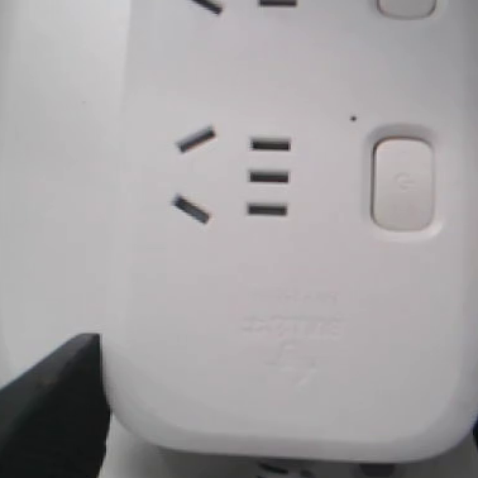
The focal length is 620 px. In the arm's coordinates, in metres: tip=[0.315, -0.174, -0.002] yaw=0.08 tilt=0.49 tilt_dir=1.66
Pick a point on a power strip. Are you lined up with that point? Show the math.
Power strip: at (297, 295)
Where the gripper would land: (294, 400)
Offset right in the picture ~ 0.001 m
Offset up in the picture ~ 0.020 m
Picture right, in the arm's axes = (cos(yaw), sin(yaw)) = (cos(0.08), sin(0.08)) = (0.997, 0.080)
Picture up, in the arm's axes = (-sin(yaw), cos(yaw)) = (-0.080, 0.997)
Move = offset right * picture right + offset up * picture up = 0.001 * (0.997, 0.080) + 0.020 * (-0.080, 0.997) = (-0.001, 0.020) m
New position = tip + move = (0.315, -0.174) + (-0.001, 0.020) = (0.314, -0.154) m
Distance to move = sqrt((-0.001)**2 + 0.020**2) = 0.02002 m
Lined up (within 0.02 m)? 0.02002 >= 0.02, so no
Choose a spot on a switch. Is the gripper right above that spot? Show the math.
Switch: at (402, 161)
Where the gripper would land: (294, 400)
Offset right in the picture ~ 0.021 m
Offset up in the picture ~ 0.044 m
Picture right, in the arm's axes = (cos(yaw), sin(yaw)) = (cos(0.08), sin(0.08)) = (0.997, 0.080)
Picture up, in the arm's axes = (-sin(yaw), cos(yaw)) = (-0.080, 0.997)
Move = offset right * picture right + offset up * picture up = 0.021 * (0.997, 0.080) + 0.044 * (-0.080, 0.997) = (0.017, 0.046) m
New position = tip + move = (0.315, -0.174) + (0.017, 0.046) = (0.332, -0.128) m
Distance to move = sqrt(0.017**2 + 0.046**2) = 0.049 m
Lined up (within 0.02 m)? 0.049 >= 0.02, so no
